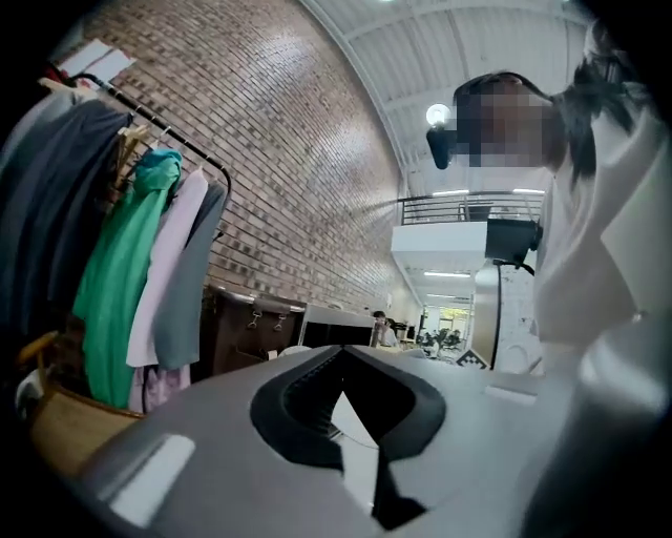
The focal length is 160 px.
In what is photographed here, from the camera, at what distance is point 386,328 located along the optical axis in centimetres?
220.6

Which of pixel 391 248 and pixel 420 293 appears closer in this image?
pixel 391 248

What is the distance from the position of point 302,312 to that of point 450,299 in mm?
5537

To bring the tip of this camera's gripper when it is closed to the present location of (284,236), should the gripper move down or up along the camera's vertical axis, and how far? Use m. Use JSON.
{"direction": "up", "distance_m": 0.273}

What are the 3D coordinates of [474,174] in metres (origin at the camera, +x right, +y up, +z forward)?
(4.094, 2.788, 3.466)

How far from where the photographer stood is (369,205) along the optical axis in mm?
2277

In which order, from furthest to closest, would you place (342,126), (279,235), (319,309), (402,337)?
(402,337), (342,126), (279,235), (319,309)

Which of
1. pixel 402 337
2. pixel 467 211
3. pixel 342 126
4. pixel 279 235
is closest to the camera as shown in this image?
pixel 279 235

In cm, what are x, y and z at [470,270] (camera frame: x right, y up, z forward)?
(325.2, -7.1, 320.1)

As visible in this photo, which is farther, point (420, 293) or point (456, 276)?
point (420, 293)

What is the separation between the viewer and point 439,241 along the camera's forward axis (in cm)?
274.0

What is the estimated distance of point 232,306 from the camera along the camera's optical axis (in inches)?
17.97

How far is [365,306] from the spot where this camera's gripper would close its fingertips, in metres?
2.32

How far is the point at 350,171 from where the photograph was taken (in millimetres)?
1802

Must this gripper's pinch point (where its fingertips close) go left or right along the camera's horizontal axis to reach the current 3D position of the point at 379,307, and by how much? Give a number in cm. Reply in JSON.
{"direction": "right", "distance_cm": 77.4}

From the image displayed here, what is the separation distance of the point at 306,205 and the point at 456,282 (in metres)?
4.54

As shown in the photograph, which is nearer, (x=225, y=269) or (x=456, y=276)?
(x=225, y=269)

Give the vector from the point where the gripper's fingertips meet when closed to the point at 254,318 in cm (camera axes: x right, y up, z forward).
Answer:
(-28.7, -11.9, 37.4)

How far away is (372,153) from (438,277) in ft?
11.45

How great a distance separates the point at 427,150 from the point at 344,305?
4.73m

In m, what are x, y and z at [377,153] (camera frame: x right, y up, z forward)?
(0.756, 2.162, 2.585)

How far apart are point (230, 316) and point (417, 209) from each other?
4043 mm

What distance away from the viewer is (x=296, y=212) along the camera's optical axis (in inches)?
46.10

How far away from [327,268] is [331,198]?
2.337 feet

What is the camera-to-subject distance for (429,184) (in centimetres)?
441.0

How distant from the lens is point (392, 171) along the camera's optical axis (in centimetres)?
337.3

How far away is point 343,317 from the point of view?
34.17 inches
